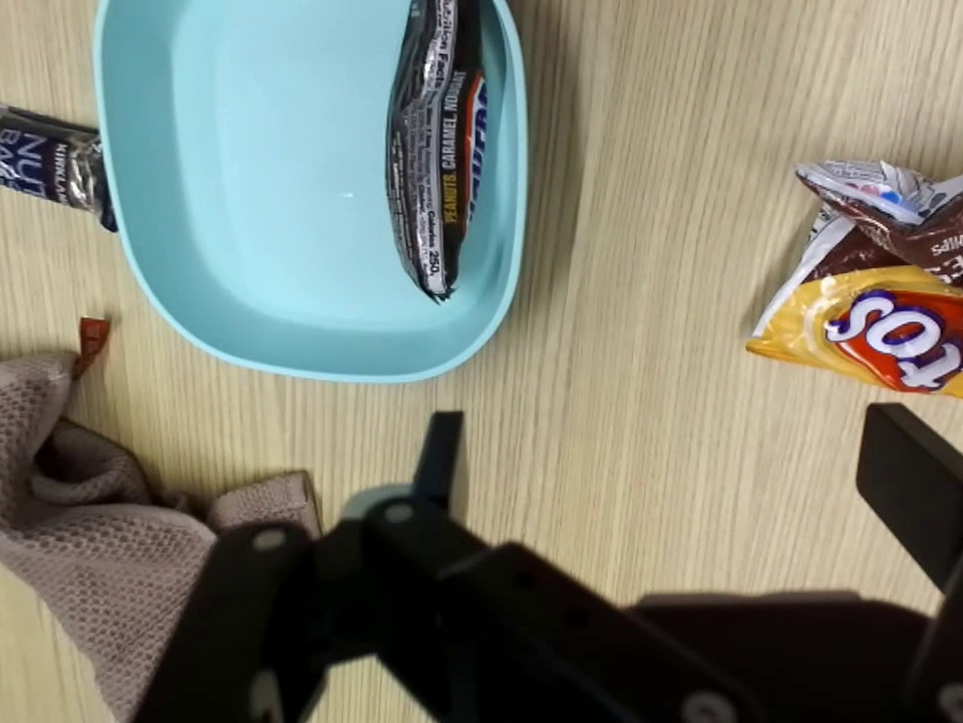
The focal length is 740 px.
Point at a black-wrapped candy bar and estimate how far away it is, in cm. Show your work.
Position in the image: (434, 171)
Edge pixels: (386, 149), (482, 153)
Apparent size = √((482 − 386)² + (153 − 149)²) = 96 px
Physical size ≈ 3.7 cm
Depth = focal length × physical size ÷ apparent size = 740 × 3.7 ÷ 96 = 28.5 cm
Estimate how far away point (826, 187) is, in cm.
25.6
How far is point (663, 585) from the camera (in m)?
0.356
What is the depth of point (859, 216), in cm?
25.7
